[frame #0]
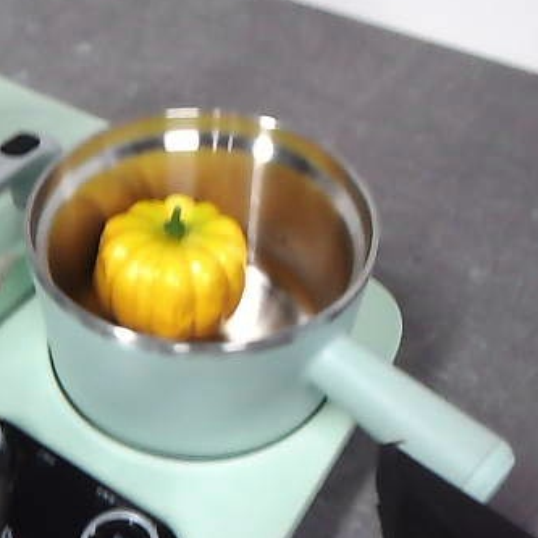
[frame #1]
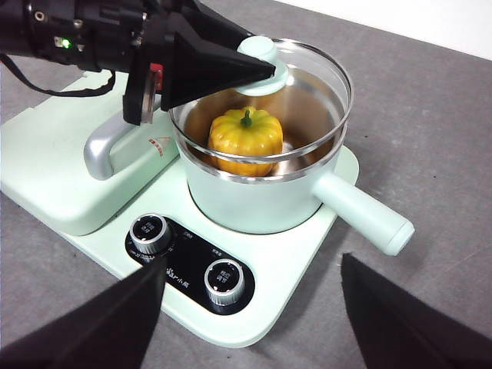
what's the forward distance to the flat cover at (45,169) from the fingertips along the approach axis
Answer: approx. 22.1 cm
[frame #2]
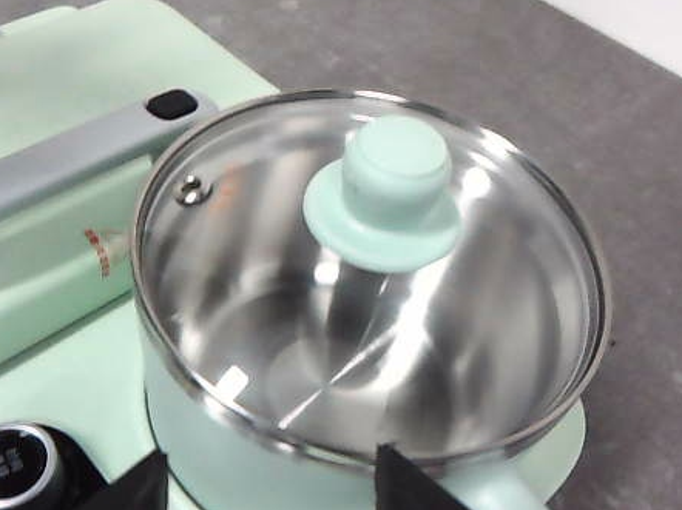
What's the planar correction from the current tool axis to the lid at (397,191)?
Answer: 3.5 cm to the right and 3.2 cm up
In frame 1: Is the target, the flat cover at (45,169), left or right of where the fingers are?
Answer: left
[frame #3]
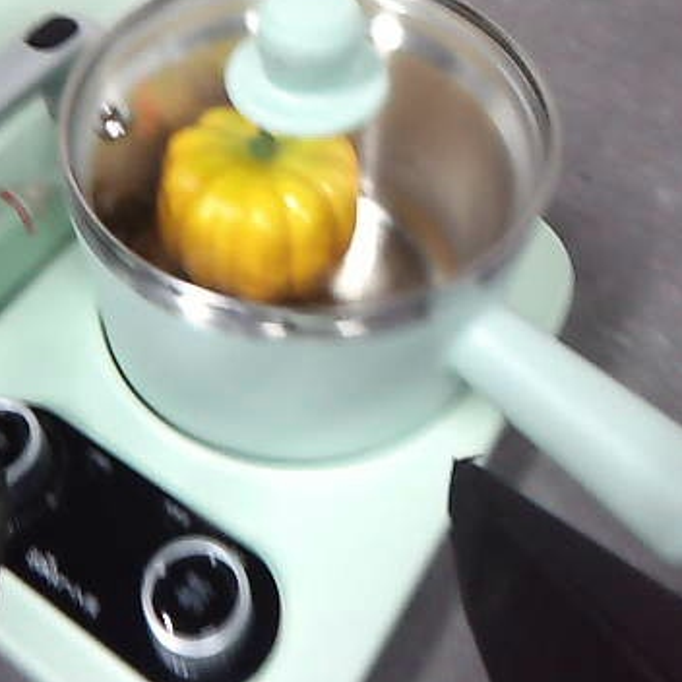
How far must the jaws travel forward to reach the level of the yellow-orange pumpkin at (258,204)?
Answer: approx. 19.9 cm
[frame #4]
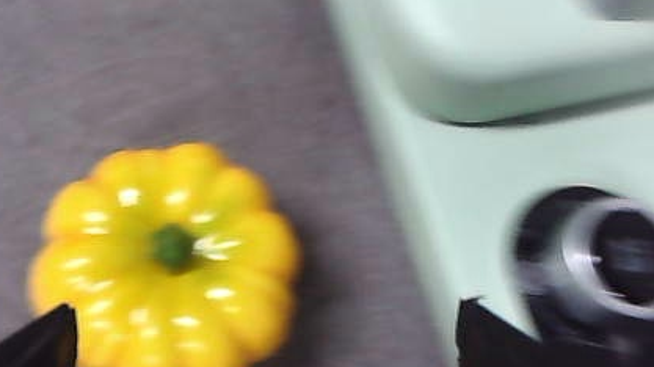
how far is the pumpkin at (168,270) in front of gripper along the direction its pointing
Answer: approx. 7.6 cm
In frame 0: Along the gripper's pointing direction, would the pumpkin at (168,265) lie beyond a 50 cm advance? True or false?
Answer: false
